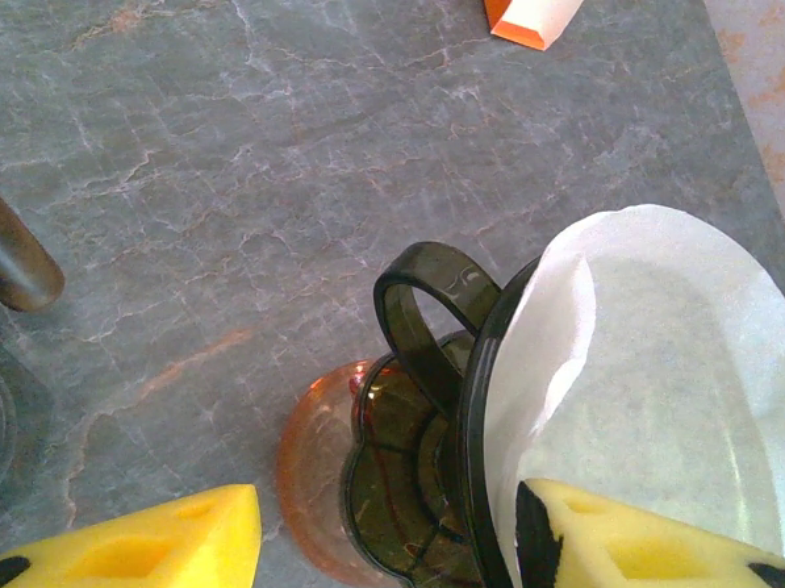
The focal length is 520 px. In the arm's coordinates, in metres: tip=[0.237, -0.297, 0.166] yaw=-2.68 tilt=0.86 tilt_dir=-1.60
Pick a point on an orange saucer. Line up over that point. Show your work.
Orange saucer: at (310, 480)
Where the gripper would land: (222, 485)
Error right in the image ≈ 0.038 m
Error up in the image ≈ 0.001 m
Image right, in the arm's axes = (cos(yaw), sin(yaw)) = (cos(-2.68), sin(-2.68)) = (-0.895, -0.445)
Image up, in the arm's axes = (-sin(yaw), cos(yaw)) = (0.445, -0.895)
Move = error right · image right + error up · image up = 0.038 · (-0.895, -0.445) + 0.001 · (0.445, -0.895) = (-0.034, -0.018) m
New position = tip + move = (0.237, -0.297) + (-0.034, -0.018) = (0.203, -0.315) m
Length of the move = √((-0.034)² + (-0.018)²) = 0.038 m
Lined up before the move (within 0.02 m)? 0.038 ≥ 0.02, so no
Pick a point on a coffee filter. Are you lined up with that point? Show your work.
Coffee filter: at (650, 368)
Where the gripper would land: (222, 485)
Error right in the image ≈ 0.079 m
Error up in the image ≈ 0.031 m
Image right, in the arm's axes = (cos(yaw), sin(yaw)) = (cos(-2.68), sin(-2.68)) = (-0.895, -0.445)
Image up, in the arm's axes = (-sin(yaw), cos(yaw)) = (0.445, -0.895)
Move = error right · image right + error up · image up = 0.079 · (-0.895, -0.445) + 0.031 · (0.445, -0.895) = (-0.057, -0.063) m
New position = tip + move = (0.237, -0.297) + (-0.057, -0.063) = (0.180, -0.360) m
Length of the move = √((-0.057)² + (-0.063)²) = 0.085 m
Lined up (within 0.02 m)? 0.085 ≥ 0.02, so no
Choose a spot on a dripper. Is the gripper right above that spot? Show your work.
Dripper: at (420, 447)
Where the gripper would land: (222, 485)
Error right in the image ≈ 0.046 m
Error up in the image ≈ 0.013 m
Image right, in the arm's axes = (cos(yaw), sin(yaw)) = (cos(-2.68), sin(-2.68)) = (-0.895, -0.445)
Image up, in the arm's axes = (-sin(yaw), cos(yaw)) = (0.445, -0.895)
Move = error right · image right + error up · image up = 0.046 · (-0.895, -0.445) + 0.013 · (0.445, -0.895) = (-0.035, -0.032) m
New position = tip + move = (0.237, -0.297) + (-0.035, -0.032) = (0.202, -0.329) m
Length of the move = √((-0.035)² + (-0.032)²) = 0.047 m
Lined up (within 0.02 m)? 0.047 ≥ 0.02, so no
